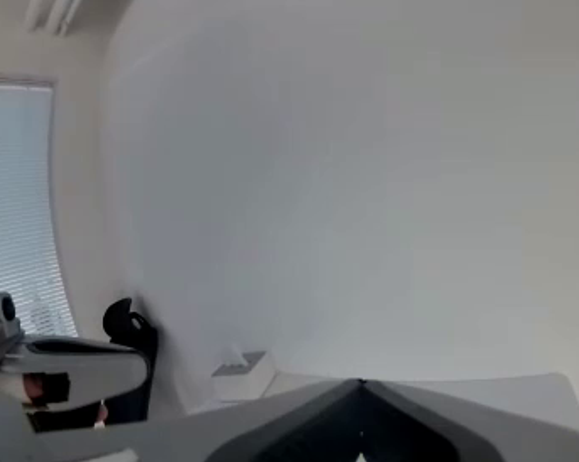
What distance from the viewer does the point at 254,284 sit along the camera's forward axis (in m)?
0.632

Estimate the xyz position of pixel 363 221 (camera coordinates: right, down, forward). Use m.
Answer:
(0.130, -0.018, 0.439)

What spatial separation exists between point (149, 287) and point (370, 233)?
0.940 meters

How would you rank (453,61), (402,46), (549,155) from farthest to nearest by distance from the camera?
(402,46), (453,61), (549,155)

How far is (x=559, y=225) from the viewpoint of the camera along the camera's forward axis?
9.28 inches

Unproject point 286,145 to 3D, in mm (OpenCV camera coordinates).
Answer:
(-11, -175, 529)

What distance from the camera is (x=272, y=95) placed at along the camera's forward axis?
0.542 metres

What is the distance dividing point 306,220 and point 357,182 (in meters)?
0.130

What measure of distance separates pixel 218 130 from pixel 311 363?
2.022 feet

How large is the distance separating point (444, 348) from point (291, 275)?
34.7 centimetres

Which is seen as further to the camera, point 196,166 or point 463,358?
point 196,166

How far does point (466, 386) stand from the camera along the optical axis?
1.063ft

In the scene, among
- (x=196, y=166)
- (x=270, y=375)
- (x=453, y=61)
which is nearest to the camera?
(x=453, y=61)

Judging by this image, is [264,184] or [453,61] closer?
[453,61]

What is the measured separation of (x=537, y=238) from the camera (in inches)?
10.19

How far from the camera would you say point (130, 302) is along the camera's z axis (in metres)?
1.078

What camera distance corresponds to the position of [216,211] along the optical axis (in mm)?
687

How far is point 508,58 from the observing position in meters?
0.259

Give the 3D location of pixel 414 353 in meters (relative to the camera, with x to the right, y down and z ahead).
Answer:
(0.223, 0.230, 0.399)

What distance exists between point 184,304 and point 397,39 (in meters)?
0.916

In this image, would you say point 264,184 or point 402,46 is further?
point 264,184

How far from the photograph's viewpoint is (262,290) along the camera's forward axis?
2.026ft

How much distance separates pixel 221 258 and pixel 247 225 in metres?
0.140
